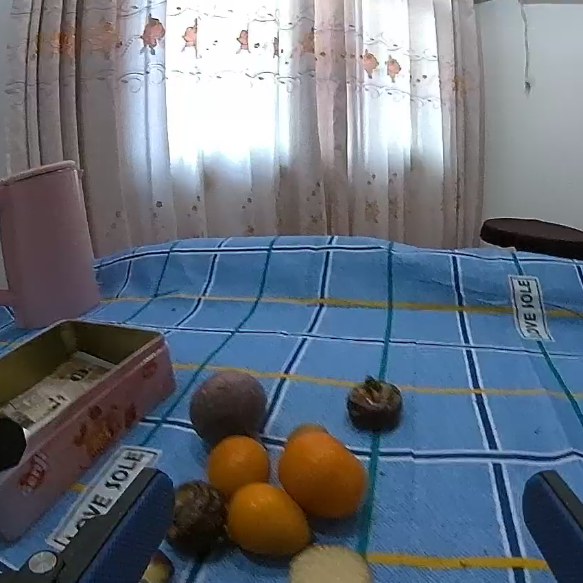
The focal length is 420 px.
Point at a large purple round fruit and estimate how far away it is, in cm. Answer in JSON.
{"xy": [228, 409], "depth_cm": 24.2}
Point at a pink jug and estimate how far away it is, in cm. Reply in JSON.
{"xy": [31, 243], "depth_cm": 42.1}
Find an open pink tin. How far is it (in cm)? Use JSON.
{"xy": [69, 421], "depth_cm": 22.0}
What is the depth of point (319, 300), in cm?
47.9
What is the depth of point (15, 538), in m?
0.17
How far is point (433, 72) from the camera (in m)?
1.84
